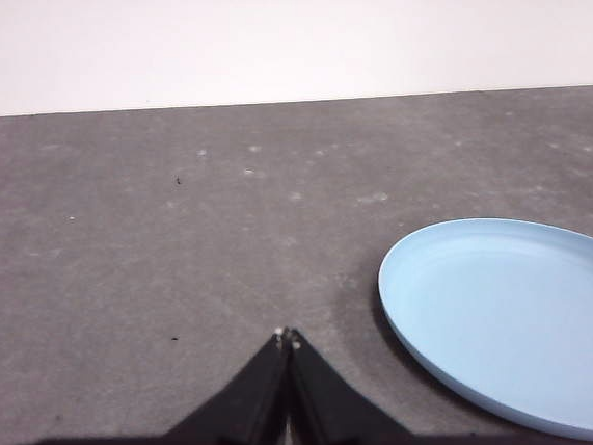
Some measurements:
**Question:** how far forward must the claw go to be level with the plate at <508, 317>
**Answer:** about 6.3 in

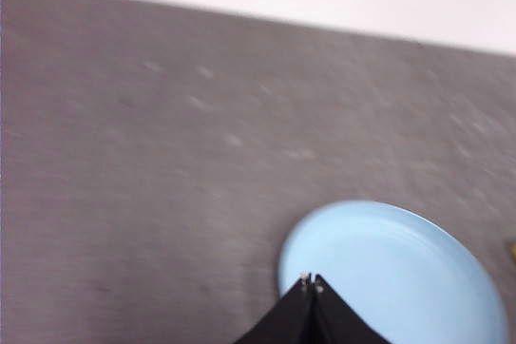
**Question:** how far forward must the claw go to be level with the round light-blue plastic plate at <399, 287>
**Answer:** about 8.8 in

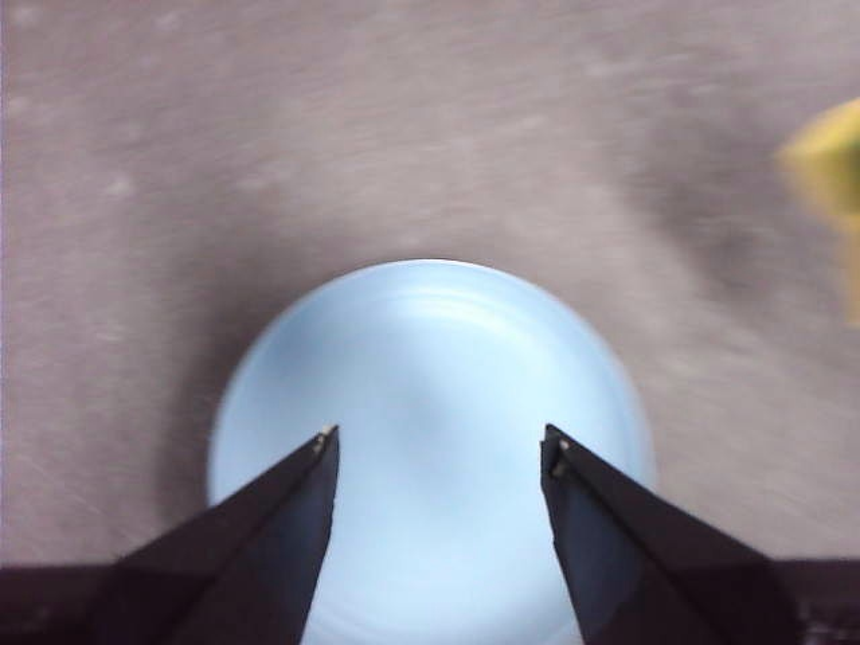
**Question:** how far forward must the claw go to be level with the plate at <430, 445>
**Answer:** about 5.6 in

